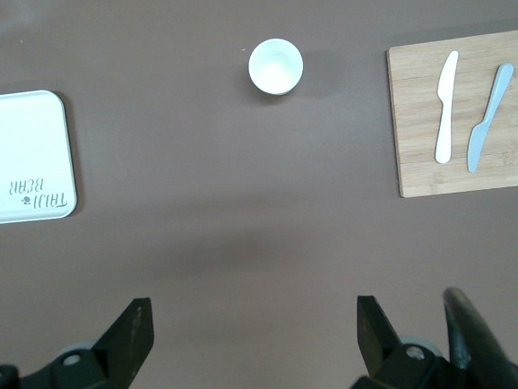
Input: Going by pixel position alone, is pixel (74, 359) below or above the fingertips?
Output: below
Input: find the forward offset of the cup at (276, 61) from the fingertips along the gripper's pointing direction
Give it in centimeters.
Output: approx. 40.1 cm
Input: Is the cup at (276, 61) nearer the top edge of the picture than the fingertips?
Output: yes
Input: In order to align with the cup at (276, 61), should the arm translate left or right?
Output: right
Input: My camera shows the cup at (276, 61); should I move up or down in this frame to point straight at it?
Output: up
